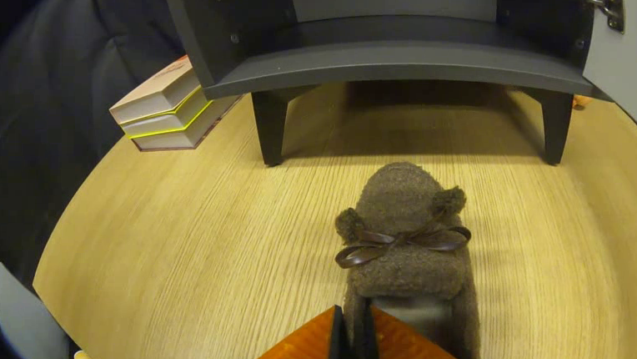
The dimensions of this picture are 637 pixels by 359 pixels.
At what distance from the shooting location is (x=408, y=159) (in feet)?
0.89

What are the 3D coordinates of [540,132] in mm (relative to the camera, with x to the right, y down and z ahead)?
(286, -80, 267)

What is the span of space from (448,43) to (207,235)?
1.020 feet

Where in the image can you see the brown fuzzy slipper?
(406, 240)

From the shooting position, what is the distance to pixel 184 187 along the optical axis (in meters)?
0.32

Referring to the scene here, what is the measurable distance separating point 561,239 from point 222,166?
1.243 feet

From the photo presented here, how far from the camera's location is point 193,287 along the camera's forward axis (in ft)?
0.69

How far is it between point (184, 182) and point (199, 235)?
107 mm

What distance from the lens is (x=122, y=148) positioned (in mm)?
474

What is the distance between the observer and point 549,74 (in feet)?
0.47

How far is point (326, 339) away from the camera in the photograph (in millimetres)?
101

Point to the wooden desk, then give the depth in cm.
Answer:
(176, 265), 23.1 cm

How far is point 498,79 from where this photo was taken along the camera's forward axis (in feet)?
0.53

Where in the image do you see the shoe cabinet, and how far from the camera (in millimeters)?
[384, 69], 179 millimeters

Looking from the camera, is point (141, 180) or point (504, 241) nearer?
point (504, 241)

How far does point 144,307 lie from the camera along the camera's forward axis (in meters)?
0.20

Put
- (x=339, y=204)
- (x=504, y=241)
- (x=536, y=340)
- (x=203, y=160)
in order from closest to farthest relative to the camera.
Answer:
(x=536, y=340) < (x=504, y=241) < (x=339, y=204) < (x=203, y=160)

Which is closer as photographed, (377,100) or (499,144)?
(499,144)

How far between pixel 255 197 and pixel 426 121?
0.23 metres

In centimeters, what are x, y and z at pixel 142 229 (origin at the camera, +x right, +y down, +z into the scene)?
(-21.6, 6.3, 27.9)
